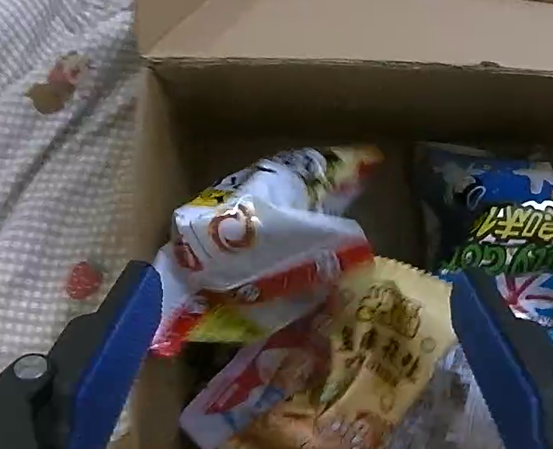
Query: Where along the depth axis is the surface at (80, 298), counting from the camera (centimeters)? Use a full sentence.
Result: The depth of the surface at (80, 298) is 26.5 cm.
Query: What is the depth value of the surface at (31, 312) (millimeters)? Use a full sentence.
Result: From where the picture was taken, the surface at (31, 312) is about 258 mm away.
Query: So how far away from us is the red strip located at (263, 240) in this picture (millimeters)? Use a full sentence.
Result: The red strip located at (263, 240) appears at a camera distance of 157 mm.
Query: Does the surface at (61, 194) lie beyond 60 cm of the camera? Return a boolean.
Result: false
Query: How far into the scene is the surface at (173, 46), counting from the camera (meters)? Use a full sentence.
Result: The surface at (173, 46) appears at a camera distance of 0.168 m.
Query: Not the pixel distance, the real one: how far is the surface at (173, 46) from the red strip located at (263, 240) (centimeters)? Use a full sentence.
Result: The vector from the surface at (173, 46) to the red strip located at (263, 240) has a length of 8.0 cm.
